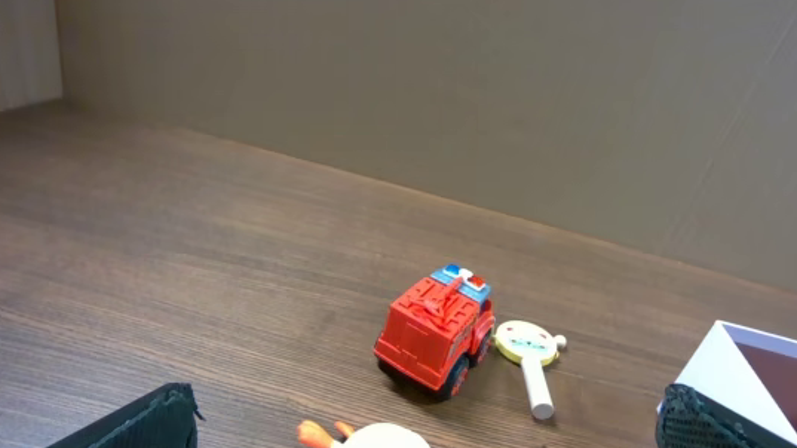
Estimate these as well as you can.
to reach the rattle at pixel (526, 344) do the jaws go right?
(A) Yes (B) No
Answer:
(A)
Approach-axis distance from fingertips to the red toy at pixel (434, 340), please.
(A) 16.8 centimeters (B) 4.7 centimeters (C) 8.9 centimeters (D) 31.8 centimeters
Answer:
(A)
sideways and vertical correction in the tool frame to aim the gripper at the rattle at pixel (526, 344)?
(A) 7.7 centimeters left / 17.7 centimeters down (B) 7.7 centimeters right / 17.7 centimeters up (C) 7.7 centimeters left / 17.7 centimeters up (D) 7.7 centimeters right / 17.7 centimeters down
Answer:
(D)
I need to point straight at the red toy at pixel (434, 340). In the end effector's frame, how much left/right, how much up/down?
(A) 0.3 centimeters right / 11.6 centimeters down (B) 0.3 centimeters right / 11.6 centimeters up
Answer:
(A)
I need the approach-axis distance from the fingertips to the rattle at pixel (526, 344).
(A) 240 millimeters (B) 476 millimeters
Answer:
(A)
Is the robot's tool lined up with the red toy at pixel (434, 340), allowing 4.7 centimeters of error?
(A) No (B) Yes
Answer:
(A)
